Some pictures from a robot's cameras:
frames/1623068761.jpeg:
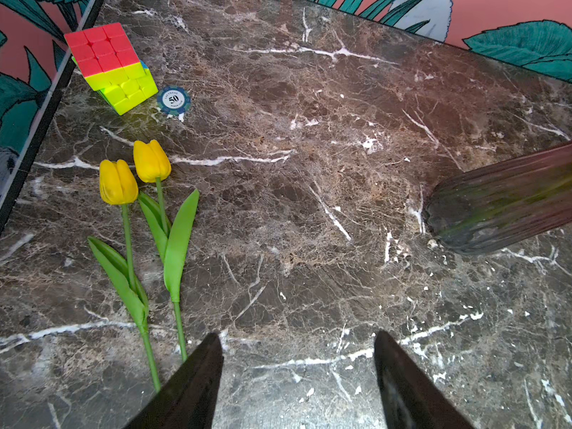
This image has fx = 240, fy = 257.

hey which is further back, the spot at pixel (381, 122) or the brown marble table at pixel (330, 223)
The spot at pixel (381, 122)
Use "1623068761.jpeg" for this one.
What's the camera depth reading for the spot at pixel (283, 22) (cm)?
38.5 cm
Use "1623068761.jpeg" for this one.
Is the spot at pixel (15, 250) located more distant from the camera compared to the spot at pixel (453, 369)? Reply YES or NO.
NO
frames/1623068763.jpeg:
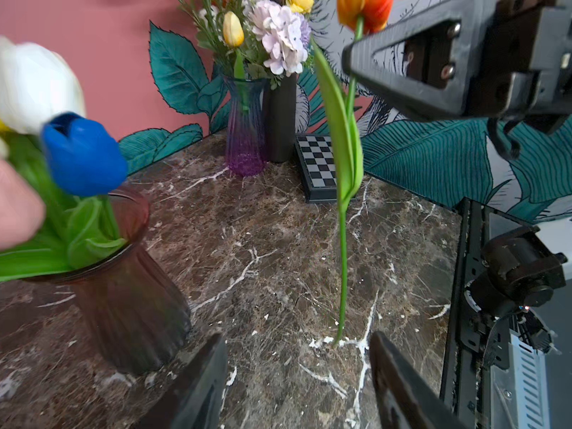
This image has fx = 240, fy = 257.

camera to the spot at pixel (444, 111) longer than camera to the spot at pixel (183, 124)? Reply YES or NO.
NO
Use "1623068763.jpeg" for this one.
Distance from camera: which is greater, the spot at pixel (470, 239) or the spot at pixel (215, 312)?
The spot at pixel (470, 239)
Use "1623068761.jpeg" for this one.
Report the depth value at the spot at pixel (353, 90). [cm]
37.6 cm
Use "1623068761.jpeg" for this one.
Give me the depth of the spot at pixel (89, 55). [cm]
25.3 cm
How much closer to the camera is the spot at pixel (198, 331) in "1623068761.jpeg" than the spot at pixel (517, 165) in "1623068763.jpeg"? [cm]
27.5 cm
